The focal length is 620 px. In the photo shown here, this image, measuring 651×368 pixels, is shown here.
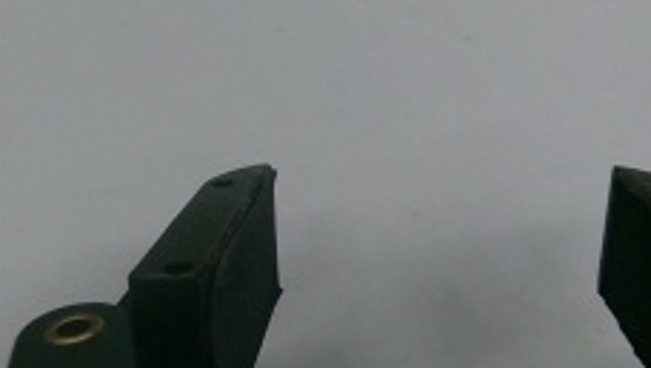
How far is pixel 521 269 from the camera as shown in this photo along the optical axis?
5.07 inches

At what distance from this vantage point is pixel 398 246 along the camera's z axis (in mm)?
133

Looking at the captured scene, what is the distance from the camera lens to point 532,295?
12.5 centimetres

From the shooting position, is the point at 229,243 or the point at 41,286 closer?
the point at 229,243

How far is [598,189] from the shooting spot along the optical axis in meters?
0.140

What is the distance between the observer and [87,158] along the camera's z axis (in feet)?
0.481

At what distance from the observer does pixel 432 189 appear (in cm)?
14.1

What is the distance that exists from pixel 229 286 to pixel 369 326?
0.052 m

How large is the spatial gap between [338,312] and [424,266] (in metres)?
0.021

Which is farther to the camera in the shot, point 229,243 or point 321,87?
point 321,87

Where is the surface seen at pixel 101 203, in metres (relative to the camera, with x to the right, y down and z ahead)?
(-0.048, 0.004, 0.139)

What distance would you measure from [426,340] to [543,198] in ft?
0.149

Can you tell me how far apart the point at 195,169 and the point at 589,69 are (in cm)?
10.7

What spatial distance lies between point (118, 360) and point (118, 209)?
0.265 feet

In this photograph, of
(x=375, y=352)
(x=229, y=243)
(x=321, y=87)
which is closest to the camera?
(x=229, y=243)

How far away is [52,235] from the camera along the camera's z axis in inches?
5.32

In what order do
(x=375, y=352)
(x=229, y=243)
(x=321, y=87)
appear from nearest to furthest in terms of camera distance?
(x=229, y=243), (x=375, y=352), (x=321, y=87)

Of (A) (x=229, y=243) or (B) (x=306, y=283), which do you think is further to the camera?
(B) (x=306, y=283)

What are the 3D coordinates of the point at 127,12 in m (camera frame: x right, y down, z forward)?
(-0.055, -0.048, 0.176)

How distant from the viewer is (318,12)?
6.94 inches

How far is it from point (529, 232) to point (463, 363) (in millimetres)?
34

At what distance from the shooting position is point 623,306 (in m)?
0.089

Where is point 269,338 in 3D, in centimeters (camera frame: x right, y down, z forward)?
(-1.0, 3.0, 12.1)
